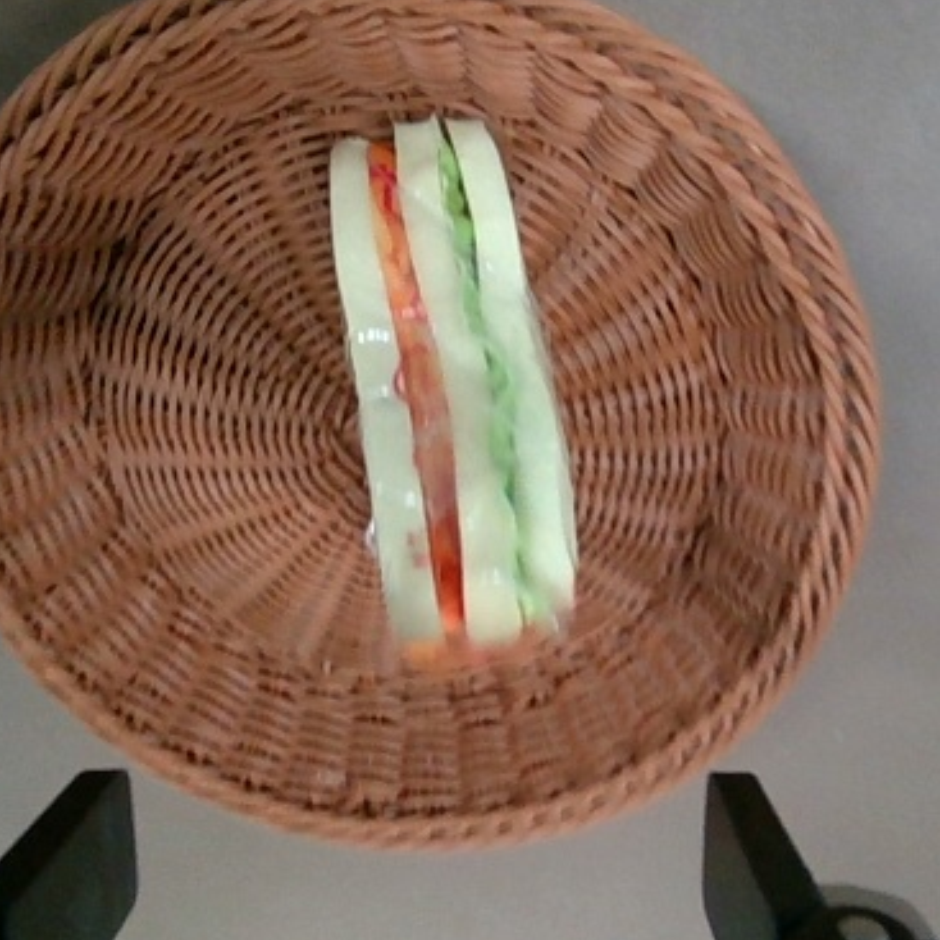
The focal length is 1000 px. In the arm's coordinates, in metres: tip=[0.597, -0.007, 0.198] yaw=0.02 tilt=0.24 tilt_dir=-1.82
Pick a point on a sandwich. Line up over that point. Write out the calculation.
Sandwich: at (457, 403)
Spot straight below the gripper: (477, 518)
Gap right in the picture ≈ -0.005 m
Gap up in the picture ≈ 0.028 m
Picture right, in the arm's axes = (cos(yaw), sin(yaw)) = (cos(0.02), sin(0.02)) = (1.000, 0.020)
Picture up, in the arm's axes = (-sin(yaw), cos(yaw)) = (-0.020, 1.000)
Move = gap right × picture right + gap up × picture up = -0.005 × (1.000, 0.020) + 0.028 × (-0.020, 1.000) = (-0.006, 0.028) m
Target = tip + move = (0.597, -0.007) + (-0.006, 0.028) = (0.591, 0.021) m
Length of the move = √((-0.006)² + 0.028²) = 0.029 m
Already lined up (within 0.02 m)? 0.029 ≥ 0.02, so no
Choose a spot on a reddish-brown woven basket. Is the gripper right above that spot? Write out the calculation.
Reddish-brown woven basket: at (139, 411)
Spot straight below the gripper: (477, 518)
Gap right in the picture ≈ -0.123 m
Gap up in the picture ≈ -0.001 m
Picture right, in the arm's axes = (cos(yaw), sin(yaw)) = (cos(0.02), sin(0.02)) = (1.000, 0.020)
Picture up, in the arm's axes = (-sin(yaw), cos(yaw)) = (-0.020, 1.000)
Move = gap right × picture right + gap up × picture up = -0.123 × (1.000, 0.020) + (-0.001) × (-0.020, 1.000) = (-0.123, -0.003) m
Target = tip + move = (0.597, -0.007) + (-0.123, -0.003) = (0.474, -0.010) m
Length of the move = √((-0.123)² + (-0.003)²) = 0.123 m
Lined up (within 0.02 m)? 0.123 ≥ 0.02, so no
